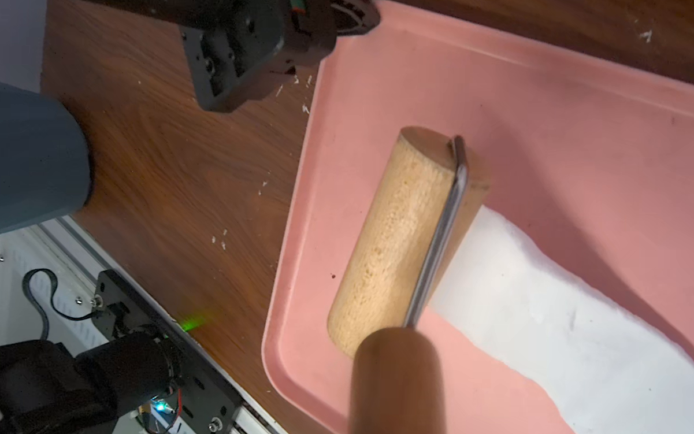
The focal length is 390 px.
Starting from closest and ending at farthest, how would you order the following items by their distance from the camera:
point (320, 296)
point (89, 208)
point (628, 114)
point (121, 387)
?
point (628, 114) < point (320, 296) < point (121, 387) < point (89, 208)

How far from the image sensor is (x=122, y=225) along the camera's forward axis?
0.405 metres

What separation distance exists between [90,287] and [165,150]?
212 mm

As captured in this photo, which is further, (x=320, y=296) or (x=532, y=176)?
(x=320, y=296)

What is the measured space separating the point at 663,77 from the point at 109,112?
0.425 meters

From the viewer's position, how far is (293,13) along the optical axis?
0.534ft

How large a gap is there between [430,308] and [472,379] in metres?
0.051

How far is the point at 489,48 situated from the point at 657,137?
3.72 inches

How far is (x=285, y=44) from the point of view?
15.9 cm

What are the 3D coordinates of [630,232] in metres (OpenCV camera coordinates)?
(0.147, 0.008, 0.193)

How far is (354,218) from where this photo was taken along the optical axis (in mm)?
270

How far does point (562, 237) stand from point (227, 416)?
12.42 inches

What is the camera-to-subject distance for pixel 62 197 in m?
0.400

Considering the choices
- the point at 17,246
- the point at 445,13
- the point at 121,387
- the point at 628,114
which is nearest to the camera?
the point at 628,114

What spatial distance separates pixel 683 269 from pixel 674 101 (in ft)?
0.249

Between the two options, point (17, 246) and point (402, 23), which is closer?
point (402, 23)

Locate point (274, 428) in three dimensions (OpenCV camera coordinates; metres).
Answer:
(-0.064, 0.178, 0.335)

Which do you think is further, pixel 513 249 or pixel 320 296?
pixel 320 296

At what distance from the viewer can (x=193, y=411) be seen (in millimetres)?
373

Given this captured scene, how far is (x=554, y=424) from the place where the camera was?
21.8 cm

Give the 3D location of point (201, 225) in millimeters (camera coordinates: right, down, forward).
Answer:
(-124, 9, 347)

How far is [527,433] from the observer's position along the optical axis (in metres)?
0.226

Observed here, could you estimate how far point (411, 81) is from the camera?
24.2 centimetres
